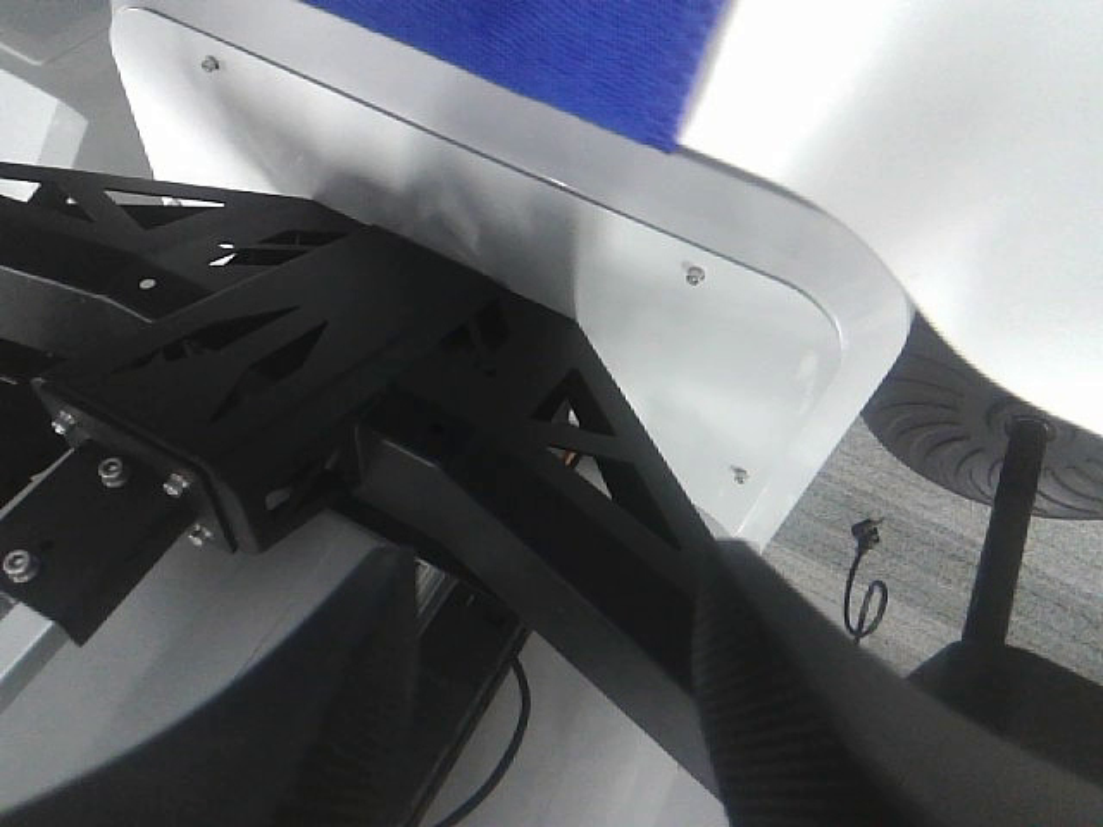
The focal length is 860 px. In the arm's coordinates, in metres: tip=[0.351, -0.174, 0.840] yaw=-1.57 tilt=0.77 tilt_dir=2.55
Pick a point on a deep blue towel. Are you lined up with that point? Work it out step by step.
Deep blue towel: pixel (610, 61)
Where the gripper would land, going straight down: (763, 223)
Offset right in the picture ~ -0.032 m
Offset up in the picture ~ 0.027 m
Picture right, in the arm's axes = (cos(yaw), sin(yaw)) = (cos(-1.57), sin(-1.57)) = (0.001, -1.000)
Picture up, in the arm's axes = (-sin(yaw), cos(yaw)) = (1.000, 0.001)
Move = offset right * picture right + offset up * picture up = -0.032 * (0.001, -1.000) + 0.027 * (1.000, 0.001) = (0.027, 0.032) m
Goal = tip + move = (0.351, -0.174) + (0.027, 0.032) = (0.378, -0.142) m
Distance to move = sqrt(0.027**2 + 0.032**2) = 0.042 m
Lined up (within 0.02 m)? 0.042 >= 0.02, so no
